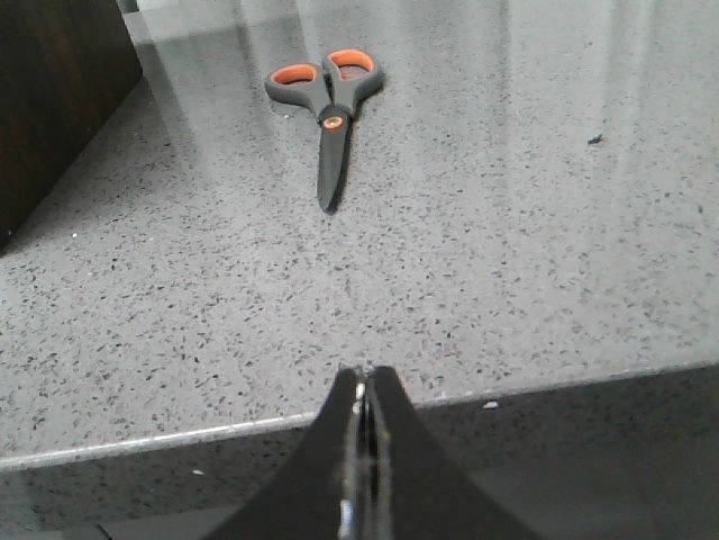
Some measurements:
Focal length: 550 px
Along the gripper's axis, how far is the scissors located at (328, 100) ahead of the jaws?
a: 15.8 cm
b: 25.5 cm
c: 9.8 cm
d: 41.2 cm
b
Which side of the fingers is the scissors located at (328, 100) on, and how far over?
1.9 cm left
Which vertical adjustment, up or down in the camera picture, aims the jaws straight at the scissors located at (328, 100)?
a: up
b: down
a
